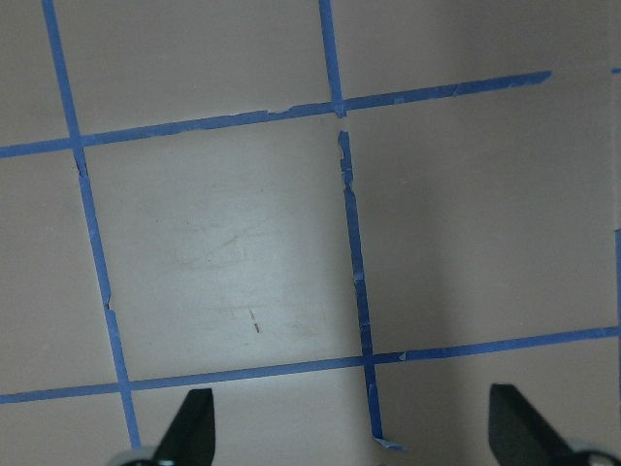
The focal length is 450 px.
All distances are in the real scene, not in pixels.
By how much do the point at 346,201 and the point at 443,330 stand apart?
0.504 ft

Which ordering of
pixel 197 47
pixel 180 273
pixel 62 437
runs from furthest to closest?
pixel 62 437, pixel 180 273, pixel 197 47

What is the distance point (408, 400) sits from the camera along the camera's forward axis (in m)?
0.438

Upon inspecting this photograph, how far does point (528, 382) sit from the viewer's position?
1.418 feet

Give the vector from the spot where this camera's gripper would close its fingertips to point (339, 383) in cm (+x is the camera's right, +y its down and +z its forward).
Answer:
(1.3, 8.7, 27.7)

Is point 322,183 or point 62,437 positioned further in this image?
point 62,437

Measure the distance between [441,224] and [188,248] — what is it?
0.771 ft

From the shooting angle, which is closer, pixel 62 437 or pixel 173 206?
pixel 173 206

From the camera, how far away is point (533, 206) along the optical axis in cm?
40.7

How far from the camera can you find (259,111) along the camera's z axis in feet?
1.312

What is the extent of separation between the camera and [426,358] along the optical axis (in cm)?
43.1

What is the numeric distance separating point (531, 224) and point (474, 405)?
18.2 centimetres

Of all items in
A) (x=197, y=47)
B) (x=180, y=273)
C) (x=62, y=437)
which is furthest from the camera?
(x=62, y=437)

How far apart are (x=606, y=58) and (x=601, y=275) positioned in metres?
0.192

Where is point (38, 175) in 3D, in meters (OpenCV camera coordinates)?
(-0.253, -0.055, 0.413)

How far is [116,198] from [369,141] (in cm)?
23.7

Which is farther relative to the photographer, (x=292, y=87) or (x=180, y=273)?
(x=180, y=273)

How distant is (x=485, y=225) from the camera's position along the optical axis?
0.410 metres

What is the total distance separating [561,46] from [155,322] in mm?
442

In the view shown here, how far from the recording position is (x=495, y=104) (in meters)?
0.394

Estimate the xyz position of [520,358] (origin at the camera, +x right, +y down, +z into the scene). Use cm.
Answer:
(19.8, 11.8, 42.9)

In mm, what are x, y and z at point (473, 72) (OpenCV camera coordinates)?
(139, -141, 390)

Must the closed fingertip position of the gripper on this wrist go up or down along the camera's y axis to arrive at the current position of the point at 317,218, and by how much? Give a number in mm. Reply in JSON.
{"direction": "up", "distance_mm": 72}

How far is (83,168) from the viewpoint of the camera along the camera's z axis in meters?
0.411

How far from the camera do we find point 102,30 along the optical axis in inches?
15.46

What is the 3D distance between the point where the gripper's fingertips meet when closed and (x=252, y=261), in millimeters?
271

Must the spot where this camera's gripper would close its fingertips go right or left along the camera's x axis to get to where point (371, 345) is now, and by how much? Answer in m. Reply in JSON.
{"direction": "right", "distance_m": 0.043}
